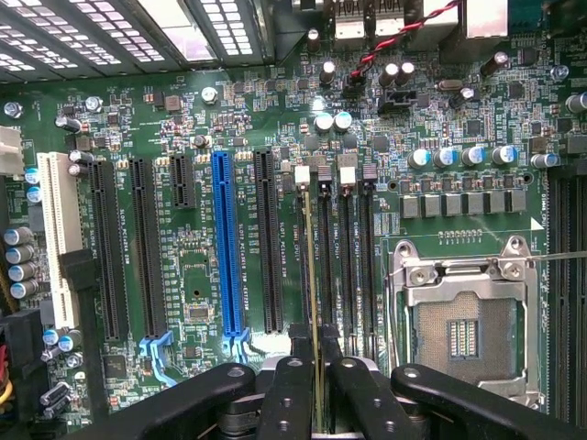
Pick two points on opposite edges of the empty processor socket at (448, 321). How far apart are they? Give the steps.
True span ≈ 7.1 cm
Edge pixels: (396, 323), (538, 320)
Apparent span = √((538 − 396)² + (323 − 320)²) = 142 px
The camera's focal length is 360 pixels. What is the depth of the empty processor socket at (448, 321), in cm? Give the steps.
Distance from the camera = focal length × true span / apparent span = 360 × 7.1 / 142 = 18.0 cm
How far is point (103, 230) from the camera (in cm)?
17.9
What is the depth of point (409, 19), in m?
0.155
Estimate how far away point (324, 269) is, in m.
0.179
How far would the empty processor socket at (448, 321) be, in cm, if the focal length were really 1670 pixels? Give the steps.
Distance from the camera = focal length × true span / apparent span = 1670 × 7.1 / 142 = 83.5 cm
